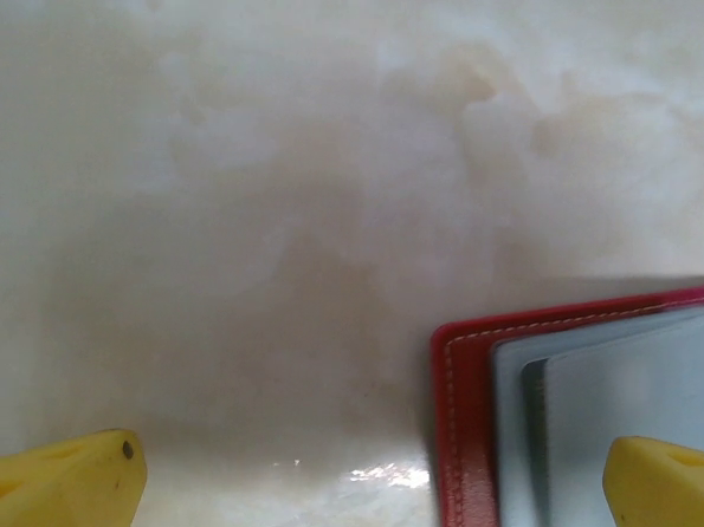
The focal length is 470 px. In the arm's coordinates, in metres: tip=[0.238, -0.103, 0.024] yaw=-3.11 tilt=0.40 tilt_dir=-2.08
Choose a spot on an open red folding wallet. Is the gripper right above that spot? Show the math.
Open red folding wallet: at (467, 449)
Where the gripper would land: (362, 430)
Gap right in the image ≈ 0.024 m
Gap up in the image ≈ -0.004 m
Image right, in the arm's axes = (cos(yaw), sin(yaw)) = (cos(-3.11), sin(-3.11)) = (-1.000, -0.032)
Image up, in the arm's axes = (-sin(yaw), cos(yaw)) = (0.032, -1.000)
Move = gap right × image right + gap up × image up = 0.024 × (-1.000, -0.032) + (-0.004) × (0.032, -1.000) = (-0.024, 0.003) m
New position = tip + move = (0.238, -0.103) + (-0.024, 0.003) = (0.214, -0.100) m
Distance to move = √((-0.024)² + 0.003²) = 0.024 m
Lined up (within 0.02 m)? 0.024 ≥ 0.02, so no
